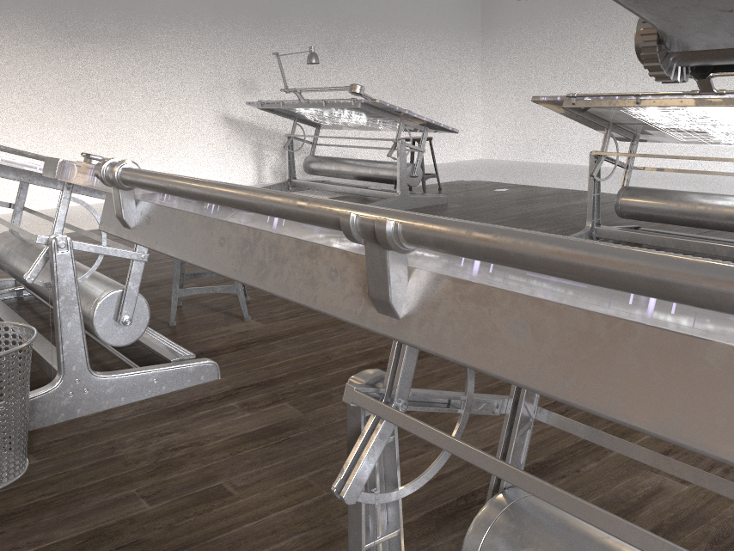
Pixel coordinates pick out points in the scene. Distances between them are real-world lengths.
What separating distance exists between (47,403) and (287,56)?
6.63m

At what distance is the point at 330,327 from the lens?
10.6ft

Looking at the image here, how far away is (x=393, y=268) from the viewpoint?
1.28 ft

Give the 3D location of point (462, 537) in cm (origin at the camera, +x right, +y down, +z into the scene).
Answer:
(21, 58, 172)

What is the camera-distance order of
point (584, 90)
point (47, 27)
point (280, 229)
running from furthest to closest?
point (584, 90)
point (47, 27)
point (280, 229)

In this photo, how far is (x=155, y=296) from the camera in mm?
3815

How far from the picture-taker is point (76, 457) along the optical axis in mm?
2136

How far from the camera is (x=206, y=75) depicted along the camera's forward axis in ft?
25.5

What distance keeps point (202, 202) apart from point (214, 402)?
1.99 metres

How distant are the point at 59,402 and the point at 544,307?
2.30 metres

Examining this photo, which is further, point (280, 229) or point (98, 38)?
point (98, 38)

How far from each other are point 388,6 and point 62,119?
415cm

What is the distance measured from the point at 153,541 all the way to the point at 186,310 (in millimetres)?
1899

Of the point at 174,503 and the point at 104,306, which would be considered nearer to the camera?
the point at 174,503

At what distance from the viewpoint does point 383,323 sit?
41cm

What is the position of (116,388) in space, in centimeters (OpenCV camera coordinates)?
(-81, 36, 246)

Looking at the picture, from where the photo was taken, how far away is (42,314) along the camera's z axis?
3.55 metres

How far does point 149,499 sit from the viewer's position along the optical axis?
191 cm

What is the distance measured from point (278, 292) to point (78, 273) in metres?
2.48

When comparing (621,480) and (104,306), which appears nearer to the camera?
(621,480)

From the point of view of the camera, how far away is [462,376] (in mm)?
2656

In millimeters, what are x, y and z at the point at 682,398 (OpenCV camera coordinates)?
(113, 44, 279)

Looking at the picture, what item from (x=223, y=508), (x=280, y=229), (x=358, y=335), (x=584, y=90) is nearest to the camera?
(x=280, y=229)
